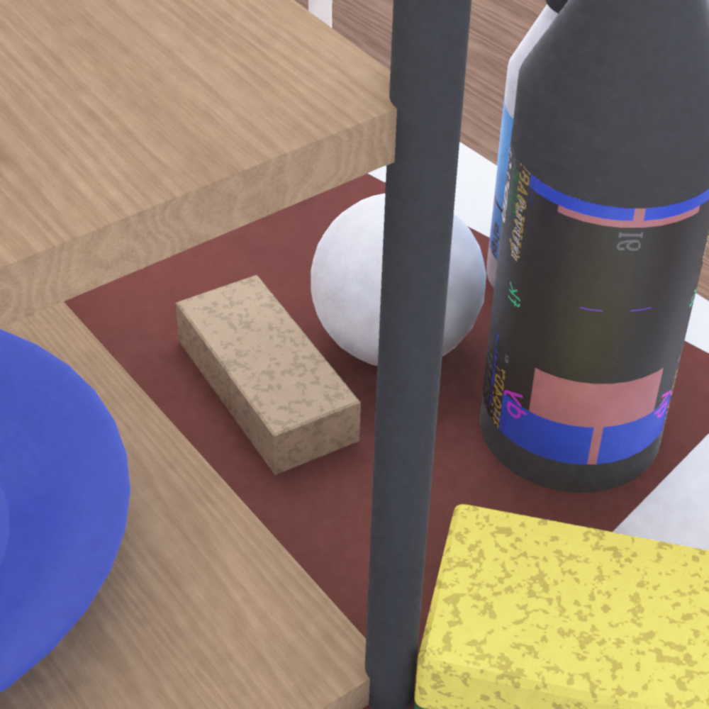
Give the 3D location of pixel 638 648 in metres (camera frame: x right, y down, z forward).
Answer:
(0.085, 0.088, 0.440)

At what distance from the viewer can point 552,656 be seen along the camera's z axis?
437 mm

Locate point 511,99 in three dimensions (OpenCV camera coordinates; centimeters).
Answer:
(5.9, -9.5, 54.9)

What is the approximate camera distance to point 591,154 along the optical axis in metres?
0.431

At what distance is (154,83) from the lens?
0.315 m

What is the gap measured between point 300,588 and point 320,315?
0.118 metres

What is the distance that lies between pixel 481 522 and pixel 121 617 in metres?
0.119

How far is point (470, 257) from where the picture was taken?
54.0cm

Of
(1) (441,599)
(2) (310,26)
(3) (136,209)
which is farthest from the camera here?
(1) (441,599)

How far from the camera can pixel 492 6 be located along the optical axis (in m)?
2.170

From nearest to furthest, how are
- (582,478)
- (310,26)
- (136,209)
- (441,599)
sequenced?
(136,209), (310,26), (441,599), (582,478)

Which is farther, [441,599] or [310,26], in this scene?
[441,599]

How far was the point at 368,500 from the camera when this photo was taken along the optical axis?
1.714 feet

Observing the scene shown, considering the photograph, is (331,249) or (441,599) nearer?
(441,599)

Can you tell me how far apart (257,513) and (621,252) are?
15.9cm

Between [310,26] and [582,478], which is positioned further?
[582,478]

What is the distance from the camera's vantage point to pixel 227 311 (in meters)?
0.563

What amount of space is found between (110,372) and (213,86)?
24.9 cm

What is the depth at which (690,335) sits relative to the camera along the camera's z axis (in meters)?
0.591

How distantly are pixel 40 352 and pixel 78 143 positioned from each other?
9.30 inches

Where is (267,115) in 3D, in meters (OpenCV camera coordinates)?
(-0.018, -0.050, 0.307)

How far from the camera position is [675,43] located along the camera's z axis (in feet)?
1.372

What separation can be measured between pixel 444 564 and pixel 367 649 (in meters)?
0.039
